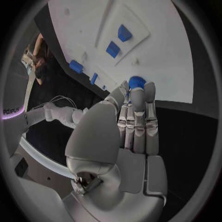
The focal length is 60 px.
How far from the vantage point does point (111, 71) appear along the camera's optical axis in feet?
0.608

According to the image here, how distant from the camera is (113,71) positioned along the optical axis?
183 mm

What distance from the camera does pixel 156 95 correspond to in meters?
0.160

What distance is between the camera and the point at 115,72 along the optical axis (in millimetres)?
185

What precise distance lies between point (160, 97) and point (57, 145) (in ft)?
4.561

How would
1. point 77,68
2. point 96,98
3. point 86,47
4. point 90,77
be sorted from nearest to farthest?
point 86,47 → point 77,68 → point 90,77 → point 96,98

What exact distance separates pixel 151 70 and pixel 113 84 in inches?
6.51

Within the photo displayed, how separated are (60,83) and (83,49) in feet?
3.527

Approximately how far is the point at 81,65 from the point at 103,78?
11.7cm

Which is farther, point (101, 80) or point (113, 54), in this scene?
point (101, 80)

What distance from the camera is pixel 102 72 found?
0.209 metres

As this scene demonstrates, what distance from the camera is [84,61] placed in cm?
19.8

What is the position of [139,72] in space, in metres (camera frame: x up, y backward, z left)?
(0.077, -0.134, -0.069)

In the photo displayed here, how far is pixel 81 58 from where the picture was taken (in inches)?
6.30

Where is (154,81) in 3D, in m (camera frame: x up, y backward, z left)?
(0.060, -0.129, -0.107)

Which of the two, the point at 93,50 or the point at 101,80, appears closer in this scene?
the point at 93,50

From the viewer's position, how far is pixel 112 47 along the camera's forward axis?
9.1 cm
